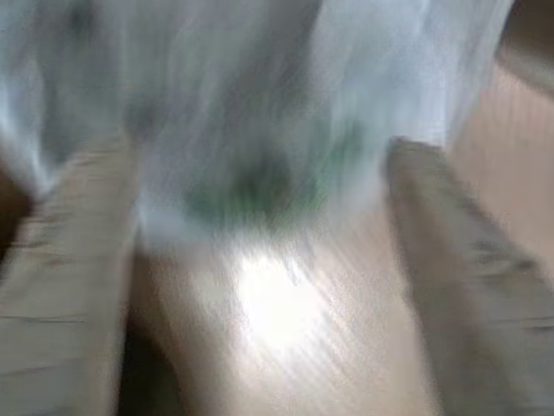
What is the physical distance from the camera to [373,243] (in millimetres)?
645

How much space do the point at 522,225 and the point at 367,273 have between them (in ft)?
0.54

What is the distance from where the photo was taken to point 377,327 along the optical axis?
0.69 metres

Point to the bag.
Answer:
[218,38]

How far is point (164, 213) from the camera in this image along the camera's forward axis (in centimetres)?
29.2

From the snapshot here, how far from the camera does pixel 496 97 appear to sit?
1.932ft

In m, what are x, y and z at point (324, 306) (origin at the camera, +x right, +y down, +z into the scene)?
(0.050, 0.107, 0.673)

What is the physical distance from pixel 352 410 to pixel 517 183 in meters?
0.32

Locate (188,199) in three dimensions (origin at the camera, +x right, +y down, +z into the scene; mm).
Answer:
(-43, -4, 288)

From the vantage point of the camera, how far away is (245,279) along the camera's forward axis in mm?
650

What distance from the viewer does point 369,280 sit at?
663mm

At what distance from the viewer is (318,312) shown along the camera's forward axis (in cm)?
67.5

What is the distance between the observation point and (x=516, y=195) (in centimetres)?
63.6

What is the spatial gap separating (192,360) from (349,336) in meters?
0.18
